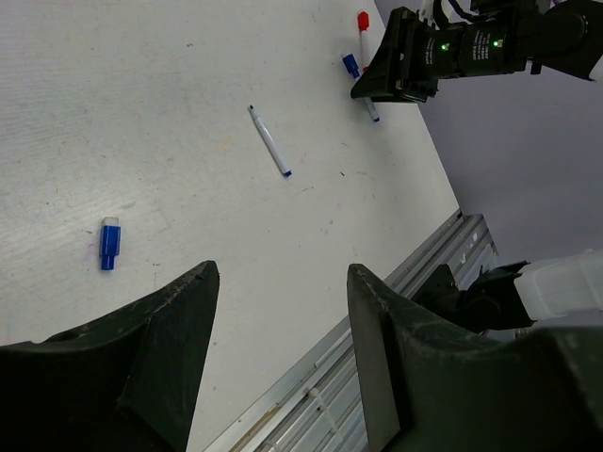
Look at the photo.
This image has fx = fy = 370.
When pixel (278, 135) and pixel (47, 71) are compared by distance to the camera, the closer is pixel (47, 71).
When pixel (387, 157) and pixel (180, 416) are compared by distance to the camera, the closer is pixel (180, 416).
When pixel (57, 225) and pixel (302, 303) are compared by distance to the camera, the closer is pixel (57, 225).
The 3D distance between pixel (302, 303) and pixel (387, 157) comes to 28.0 centimetres.
The depth of pixel (183, 137) is 34.9 centimetres.
As the crow flies, pixel (47, 71) to pixel (183, 137) is 11.4 centimetres.
Pixel (180, 416) lies at a distance from pixel (278, 135) of about 36.2 centimetres.
